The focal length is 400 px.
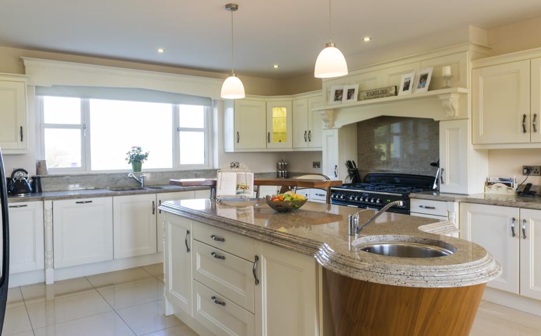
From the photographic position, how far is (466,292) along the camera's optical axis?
1515mm

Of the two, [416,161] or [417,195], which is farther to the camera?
[416,161]

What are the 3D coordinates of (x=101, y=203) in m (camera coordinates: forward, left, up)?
(4.46, 1.90, -0.40)

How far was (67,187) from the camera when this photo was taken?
4793mm

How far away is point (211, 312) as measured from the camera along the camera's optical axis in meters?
2.65

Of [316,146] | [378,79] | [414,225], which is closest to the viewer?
[414,225]

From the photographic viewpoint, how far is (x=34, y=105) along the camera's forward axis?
14.9 feet

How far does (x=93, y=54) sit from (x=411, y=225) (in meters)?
4.22

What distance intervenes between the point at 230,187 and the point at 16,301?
235 centimetres

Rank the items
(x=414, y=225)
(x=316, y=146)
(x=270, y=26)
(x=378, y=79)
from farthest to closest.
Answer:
(x=316, y=146), (x=378, y=79), (x=270, y=26), (x=414, y=225)

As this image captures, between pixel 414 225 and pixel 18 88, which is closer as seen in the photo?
pixel 414 225

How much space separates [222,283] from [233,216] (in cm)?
43

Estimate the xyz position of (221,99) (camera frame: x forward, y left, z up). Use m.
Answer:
(5.87, 0.72, 1.00)

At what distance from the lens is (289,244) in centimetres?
194

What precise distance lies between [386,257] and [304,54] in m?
3.77

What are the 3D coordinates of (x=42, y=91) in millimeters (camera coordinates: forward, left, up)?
(4628, 2651, 894)

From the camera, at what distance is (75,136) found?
16.2 feet

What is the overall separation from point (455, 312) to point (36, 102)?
4791 millimetres

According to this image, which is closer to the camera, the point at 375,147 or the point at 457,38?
the point at 457,38

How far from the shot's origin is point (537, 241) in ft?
10.7

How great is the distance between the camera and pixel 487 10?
3493 mm

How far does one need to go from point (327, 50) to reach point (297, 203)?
1.02 metres

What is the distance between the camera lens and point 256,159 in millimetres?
6343
